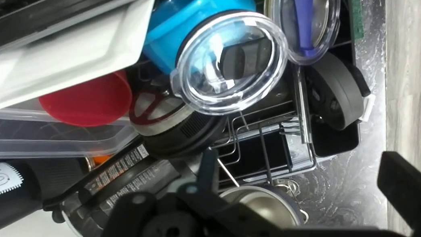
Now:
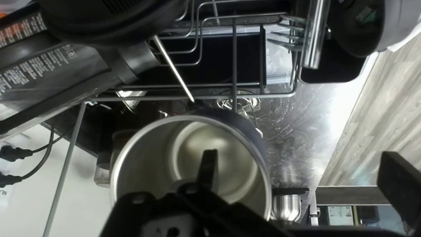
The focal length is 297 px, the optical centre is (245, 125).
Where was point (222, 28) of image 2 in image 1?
[251, 132]
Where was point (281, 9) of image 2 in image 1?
[291, 109]
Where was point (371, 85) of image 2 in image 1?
[412, 151]
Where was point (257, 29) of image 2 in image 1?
[277, 126]
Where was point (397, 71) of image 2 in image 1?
out of view
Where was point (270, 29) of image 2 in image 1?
[286, 125]
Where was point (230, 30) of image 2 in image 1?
[258, 131]
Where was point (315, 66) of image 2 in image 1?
[311, 141]
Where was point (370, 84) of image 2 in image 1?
[411, 151]
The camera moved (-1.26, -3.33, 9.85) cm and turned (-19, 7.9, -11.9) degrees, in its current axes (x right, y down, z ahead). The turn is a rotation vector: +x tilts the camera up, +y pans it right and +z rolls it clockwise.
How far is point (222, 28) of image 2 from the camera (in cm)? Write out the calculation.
Match in image 1: (251, 132)
Lens distortion: small
Without the rotation = (251, 132) rotated by (19, -7.9, 11.9) degrees = (218, 28)
Shift in x = 218 - 222 = -4 px, too small to triangulate
Depth ≈ 35.4 cm
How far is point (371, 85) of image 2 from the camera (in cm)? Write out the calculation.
Match in image 1: (412, 151)
Lens distortion: small
Without the rotation = (412, 151) rotated by (19, -7.9, 11.9) degrees = (364, 82)
Shift in x = 364 - 371 = -7 px, too small to triangulate
Depth ≈ 225.0 cm
